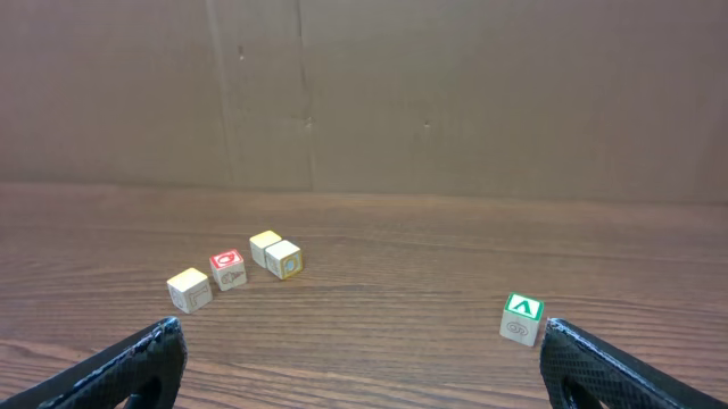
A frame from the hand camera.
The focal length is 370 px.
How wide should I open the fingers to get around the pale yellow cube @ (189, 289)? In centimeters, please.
I'd estimate 4.1 cm.
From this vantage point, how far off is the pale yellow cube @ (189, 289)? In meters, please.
Its depth is about 0.369 m.
